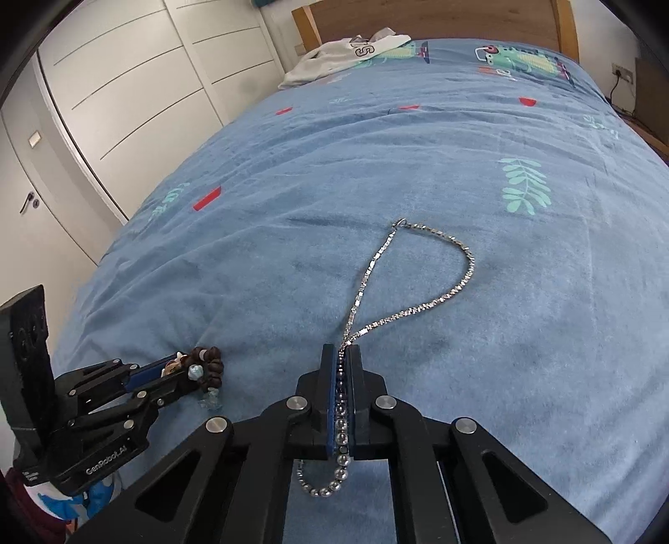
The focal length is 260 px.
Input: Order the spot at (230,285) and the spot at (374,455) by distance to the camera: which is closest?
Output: the spot at (374,455)
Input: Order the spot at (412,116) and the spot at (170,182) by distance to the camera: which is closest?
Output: the spot at (412,116)
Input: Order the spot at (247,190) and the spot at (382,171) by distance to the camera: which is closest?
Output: the spot at (382,171)
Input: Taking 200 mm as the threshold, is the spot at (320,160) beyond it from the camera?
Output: yes
